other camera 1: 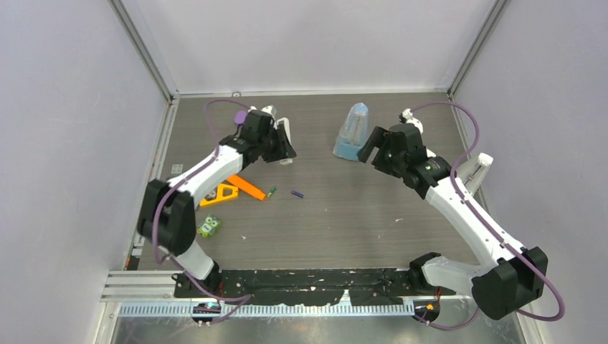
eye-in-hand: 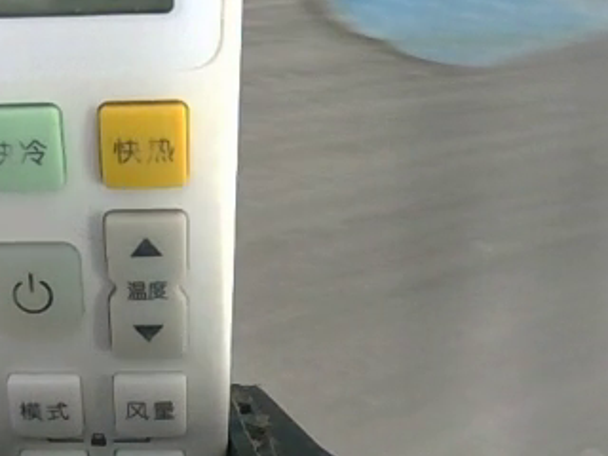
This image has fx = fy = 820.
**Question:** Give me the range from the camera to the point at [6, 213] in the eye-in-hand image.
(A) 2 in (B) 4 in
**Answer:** B

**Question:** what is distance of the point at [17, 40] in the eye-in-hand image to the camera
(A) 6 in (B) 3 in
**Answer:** B

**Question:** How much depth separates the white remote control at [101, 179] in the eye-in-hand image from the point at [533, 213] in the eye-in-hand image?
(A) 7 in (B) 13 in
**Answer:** B

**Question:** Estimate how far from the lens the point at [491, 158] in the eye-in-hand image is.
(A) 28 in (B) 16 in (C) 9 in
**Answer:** B

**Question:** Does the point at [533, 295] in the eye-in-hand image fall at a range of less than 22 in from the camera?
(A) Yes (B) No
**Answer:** A

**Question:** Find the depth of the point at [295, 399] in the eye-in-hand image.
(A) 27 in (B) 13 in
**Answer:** B

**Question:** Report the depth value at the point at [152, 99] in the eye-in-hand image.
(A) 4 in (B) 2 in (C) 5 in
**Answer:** A

